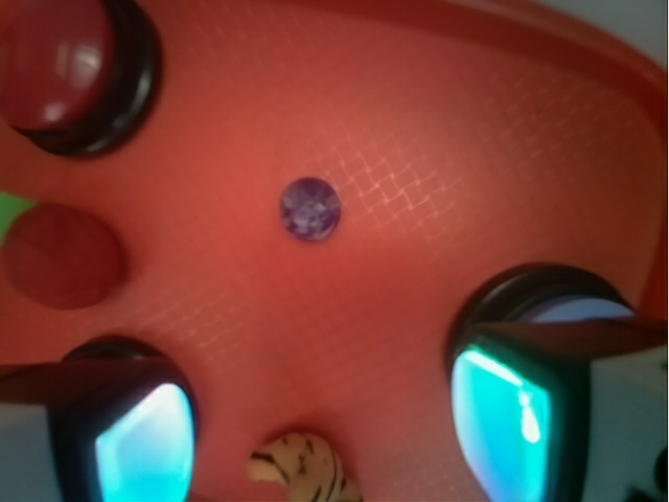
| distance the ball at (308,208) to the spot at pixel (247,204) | 0.04 m. |
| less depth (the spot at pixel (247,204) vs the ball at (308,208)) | The ball at (308,208). |
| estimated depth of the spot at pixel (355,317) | 0.16 m. |
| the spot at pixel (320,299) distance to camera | 0.16 m. |
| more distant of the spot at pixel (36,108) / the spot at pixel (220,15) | The spot at pixel (220,15). |
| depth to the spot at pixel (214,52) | 0.16 m. |
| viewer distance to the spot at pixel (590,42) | 0.13 m. |
